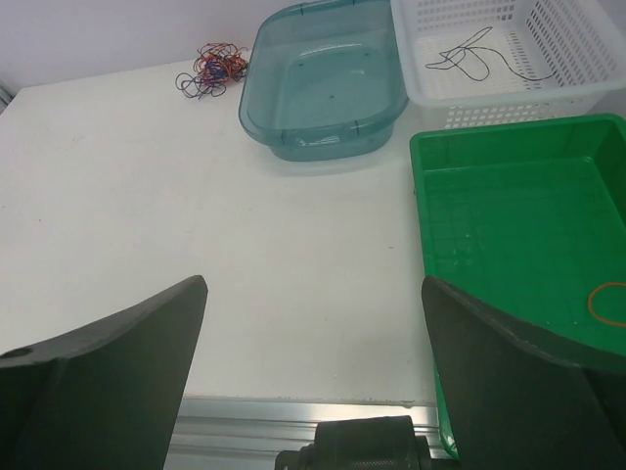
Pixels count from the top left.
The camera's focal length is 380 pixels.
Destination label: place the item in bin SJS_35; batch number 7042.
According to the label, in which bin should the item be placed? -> SJS_35
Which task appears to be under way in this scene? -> Strands appear to be being sorted from a tangled pile into containers.
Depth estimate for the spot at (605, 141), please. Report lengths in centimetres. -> 48.5 cm.
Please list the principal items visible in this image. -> Three plastic containers, coloured strands, white table, gripper
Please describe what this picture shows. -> A dark gripper is positioned over a white table bearing a tangled pile of coloured strands and three plastic containers, two of which hold a strand.
